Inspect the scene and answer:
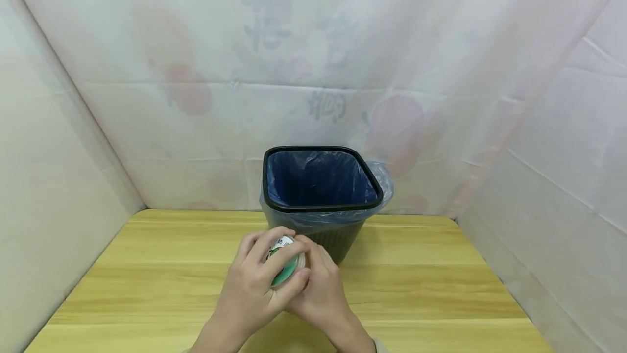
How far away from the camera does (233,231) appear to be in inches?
24.86

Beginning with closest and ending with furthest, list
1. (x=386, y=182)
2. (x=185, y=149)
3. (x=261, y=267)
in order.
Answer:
(x=261, y=267)
(x=386, y=182)
(x=185, y=149)

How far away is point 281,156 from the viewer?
1.806ft

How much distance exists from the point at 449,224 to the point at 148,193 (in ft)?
3.067

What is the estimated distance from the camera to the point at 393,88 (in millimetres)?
488

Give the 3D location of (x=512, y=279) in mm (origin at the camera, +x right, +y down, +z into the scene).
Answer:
(505, 280, 559)

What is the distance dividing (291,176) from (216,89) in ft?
0.893

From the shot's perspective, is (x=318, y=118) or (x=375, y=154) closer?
(x=318, y=118)

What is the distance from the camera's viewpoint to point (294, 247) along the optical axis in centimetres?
29.5

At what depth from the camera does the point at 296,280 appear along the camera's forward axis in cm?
28.4

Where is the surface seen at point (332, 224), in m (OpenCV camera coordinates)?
(0.048, 0.097, 0.410)

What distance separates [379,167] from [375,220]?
11.48 inches

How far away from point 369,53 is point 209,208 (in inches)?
25.03

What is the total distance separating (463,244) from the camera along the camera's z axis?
26.92 inches

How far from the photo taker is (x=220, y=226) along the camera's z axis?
645 millimetres

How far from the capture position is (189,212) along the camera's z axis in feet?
2.292

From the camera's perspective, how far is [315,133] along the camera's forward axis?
547 mm

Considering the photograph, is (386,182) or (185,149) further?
(185,149)

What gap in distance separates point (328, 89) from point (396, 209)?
0.491 metres

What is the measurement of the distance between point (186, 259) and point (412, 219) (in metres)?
0.677

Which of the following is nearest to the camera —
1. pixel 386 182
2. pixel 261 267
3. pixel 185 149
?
pixel 261 267

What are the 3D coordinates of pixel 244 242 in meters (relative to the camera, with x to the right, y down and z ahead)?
(-0.088, 0.105, 0.322)
